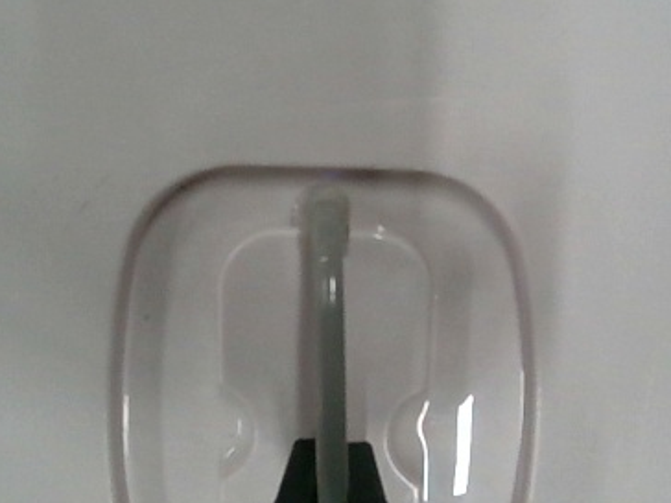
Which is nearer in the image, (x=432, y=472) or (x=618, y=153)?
(x=618, y=153)

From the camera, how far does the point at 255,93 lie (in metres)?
0.156

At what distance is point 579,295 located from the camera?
15.8cm

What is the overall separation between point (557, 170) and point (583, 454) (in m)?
0.067

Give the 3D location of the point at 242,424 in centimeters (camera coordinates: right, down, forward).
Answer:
(-2.2, 4.1, 17.3)

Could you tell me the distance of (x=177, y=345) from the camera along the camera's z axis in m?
0.172

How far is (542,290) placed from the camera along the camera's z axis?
16.0 cm

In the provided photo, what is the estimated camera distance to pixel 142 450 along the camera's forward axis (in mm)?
176

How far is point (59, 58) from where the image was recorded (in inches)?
6.21

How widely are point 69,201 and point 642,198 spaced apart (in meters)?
0.128

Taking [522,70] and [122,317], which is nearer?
[522,70]

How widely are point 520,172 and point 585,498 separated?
0.080 metres

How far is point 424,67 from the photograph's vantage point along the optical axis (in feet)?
0.493

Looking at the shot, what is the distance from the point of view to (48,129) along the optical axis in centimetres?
16.1

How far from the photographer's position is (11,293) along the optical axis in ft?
0.555

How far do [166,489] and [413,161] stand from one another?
0.099m

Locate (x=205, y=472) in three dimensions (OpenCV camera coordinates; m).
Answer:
(-0.031, 0.053, 0.176)

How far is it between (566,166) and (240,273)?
78 mm

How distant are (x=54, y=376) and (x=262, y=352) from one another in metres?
0.049

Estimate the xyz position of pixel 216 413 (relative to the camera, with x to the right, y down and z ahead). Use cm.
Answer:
(-2.8, 3.9, 17.3)
